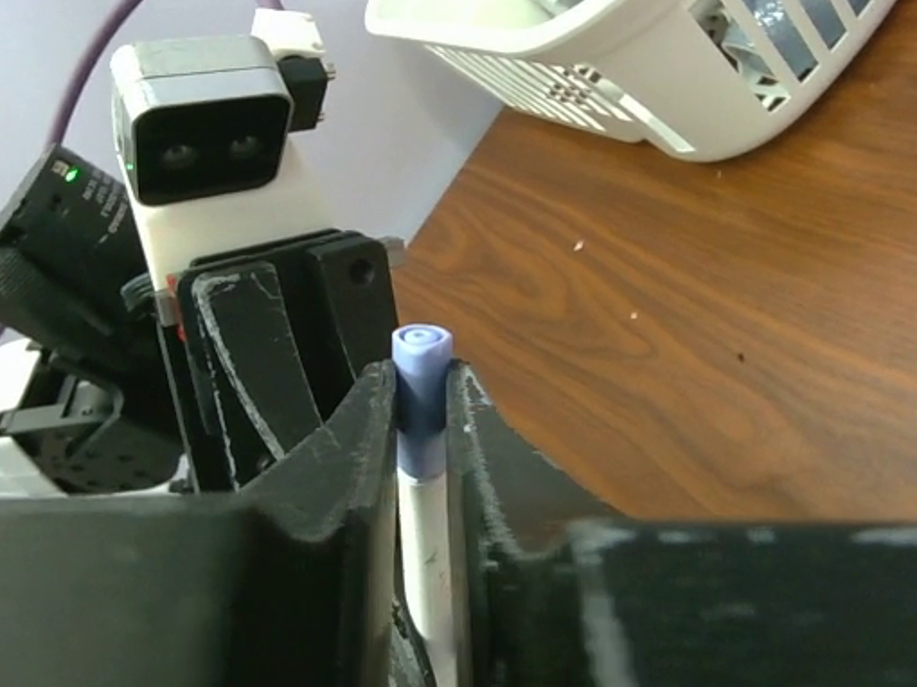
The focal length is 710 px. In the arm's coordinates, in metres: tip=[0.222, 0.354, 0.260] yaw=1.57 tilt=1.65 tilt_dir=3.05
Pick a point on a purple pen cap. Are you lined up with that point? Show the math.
Purple pen cap: pixel (419, 374)
Where the gripper would land if lowered vertically: (904, 657)
Offset right in the image ~ 0.006 m, ignoring height (the point only appears left of the landing spot because of the viewpoint)
Offset up in the image ~ -0.005 m, ignoring height (the point only appears above the landing spot because of the viewpoint)
Image right, in the arm's axes = (cos(yaw), sin(yaw)) = (cos(1.57), sin(1.57)) = (0.001, 1.000)
Image up, in the arm's axes = (-sin(yaw), cos(yaw)) = (-1.000, 0.001)
Move = offset right * image right + offset up * image up = 0.006 * (0.001, 1.000) + (-0.005) * (-1.000, 0.001) = (0.005, 0.006) m
New position = tip + move = (0.222, 0.354) + (0.005, 0.006) = (0.227, 0.360) m
Distance to move = sqrt(0.005**2 + 0.006**2) = 0.008 m
Lined up (within 0.02 m)? 0.008 < 0.02, so yes
